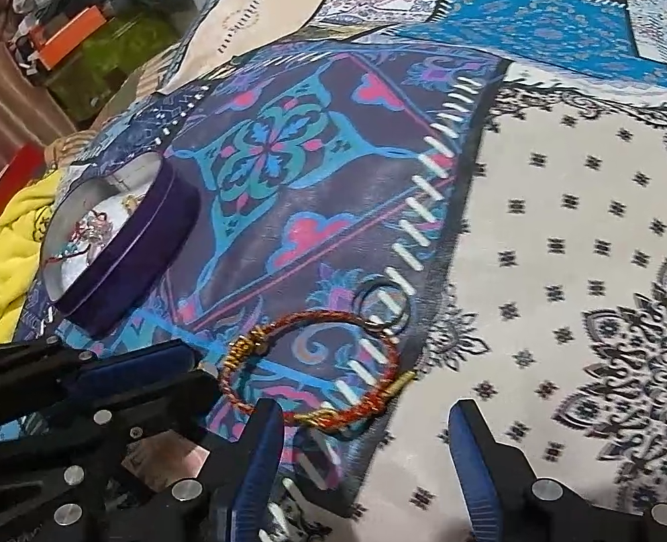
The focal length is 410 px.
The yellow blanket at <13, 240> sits 0.460 m from the camera.
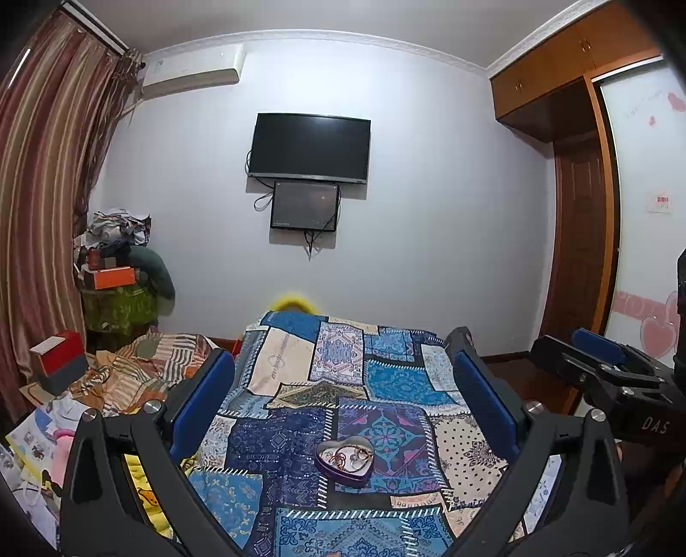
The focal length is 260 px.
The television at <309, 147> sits 1.474 m from the camera.
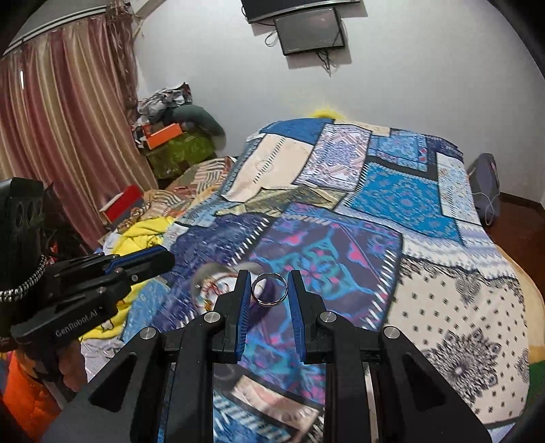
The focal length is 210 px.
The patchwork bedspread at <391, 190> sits 0.457 m from the camera.
